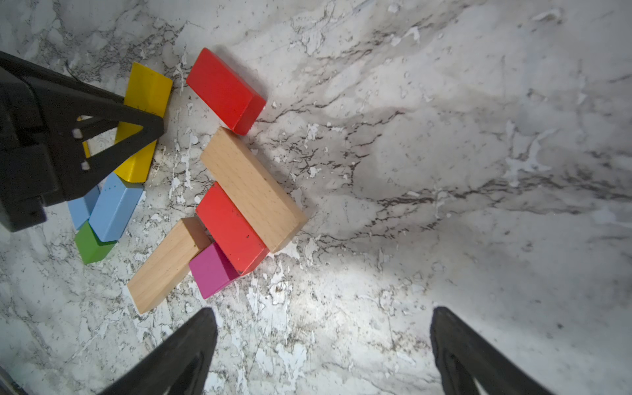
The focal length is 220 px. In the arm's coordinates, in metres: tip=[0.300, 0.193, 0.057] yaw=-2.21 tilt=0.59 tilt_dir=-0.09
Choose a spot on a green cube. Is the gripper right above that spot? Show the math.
Green cube: at (93, 249)
Spot straight below the gripper: (345, 282)
Offset right in the image: about -0.245 m
Offset up in the image: about 0.005 m
Image right, in the arm's axes = (cos(yaw), sin(yaw)) = (cos(-2.21), sin(-2.21)) = (-0.597, -0.803)
Image up, in the arm's axes = (-sin(yaw), cos(yaw)) = (0.803, -0.597)
Move = offset right * image right + offset up * image up = -0.245 * (-0.597, -0.803) + 0.005 * (0.803, -0.597) = (0.150, 0.194) m
Target = tip + move = (0.300, 0.193) + (0.150, 0.194) = (0.450, 0.387) m
Distance to move = sqrt(0.150^2 + 0.194^2) = 0.245 m
Lined up (within 0.02 m)? 0.245 >= 0.02, so no
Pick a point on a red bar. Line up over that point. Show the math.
Red bar: at (233, 100)
Spot straight below the gripper: (345, 282)
Offset right in the image: about -0.076 m
Offset up in the image: about 0.114 m
Image right, in the arm's axes = (cos(yaw), sin(yaw)) = (cos(-2.21), sin(-2.21)) = (-0.597, -0.803)
Image up, in the arm's axes = (-sin(yaw), cos(yaw)) = (0.803, -0.597)
Move = offset right * image right + offset up * image up = -0.076 * (-0.597, -0.803) + 0.114 * (0.803, -0.597) = (0.137, -0.007) m
Target = tip + move = (0.300, 0.193) + (0.137, -0.007) = (0.437, 0.186) m
Distance to move = sqrt(0.137^2 + (-0.007)^2) = 0.137 m
Lined up before the move (within 0.02 m)? 0.137 >= 0.02, so no
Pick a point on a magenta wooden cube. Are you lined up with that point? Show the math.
Magenta wooden cube: at (214, 272)
Spot straight below the gripper: (345, 282)
Offset right in the image: about -0.094 m
Offset up in the image: about 0.000 m
Image right, in the arm's axes = (cos(yaw), sin(yaw)) = (cos(-2.21), sin(-2.21)) = (-0.597, -0.803)
Image up, in the arm's axes = (-sin(yaw), cos(yaw)) = (0.803, -0.597)
Move = offset right * image right + offset up * image up = -0.094 * (-0.597, -0.803) + 0.000 * (0.803, -0.597) = (0.056, 0.075) m
Target = tip + move = (0.300, 0.193) + (0.056, 0.075) = (0.356, 0.268) m
Distance to move = sqrt(0.056^2 + 0.075^2) = 0.094 m
Lined up (within 0.02 m)? 0.094 >= 0.02, so no
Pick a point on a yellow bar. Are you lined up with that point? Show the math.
Yellow bar: at (148, 85)
Spot straight below the gripper: (345, 282)
Offset right in the image: about -0.153 m
Offset up in the image: about 0.133 m
Image right, in the arm's axes = (cos(yaw), sin(yaw)) = (cos(-2.21), sin(-2.21)) = (-0.597, -0.803)
Image up, in the arm's axes = (-sin(yaw), cos(yaw)) = (0.803, -0.597)
Move = offset right * image right + offset up * image up = -0.153 * (-0.597, -0.803) + 0.133 * (0.803, -0.597) = (0.198, 0.043) m
Target = tip + move = (0.300, 0.193) + (0.198, 0.043) = (0.498, 0.236) m
Distance to move = sqrt(0.198^2 + 0.043^2) = 0.203 m
Lined up (within 0.02 m)? 0.203 >= 0.02, so no
